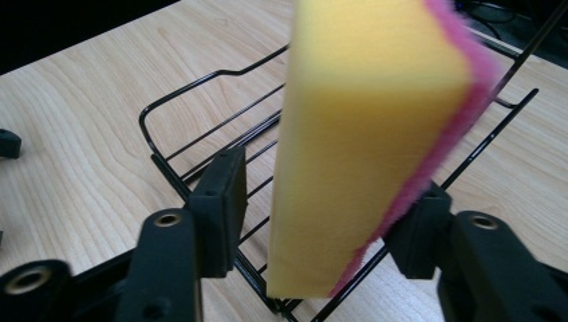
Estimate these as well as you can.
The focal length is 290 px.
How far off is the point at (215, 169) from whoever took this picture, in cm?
9 cm

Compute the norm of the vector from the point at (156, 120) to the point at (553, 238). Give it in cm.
29 cm

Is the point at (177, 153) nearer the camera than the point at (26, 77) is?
Yep

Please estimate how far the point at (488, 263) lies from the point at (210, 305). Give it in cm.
14 cm

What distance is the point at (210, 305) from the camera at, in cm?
16 cm

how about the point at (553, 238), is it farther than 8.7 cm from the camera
Yep

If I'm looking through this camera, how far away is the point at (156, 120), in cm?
24 cm

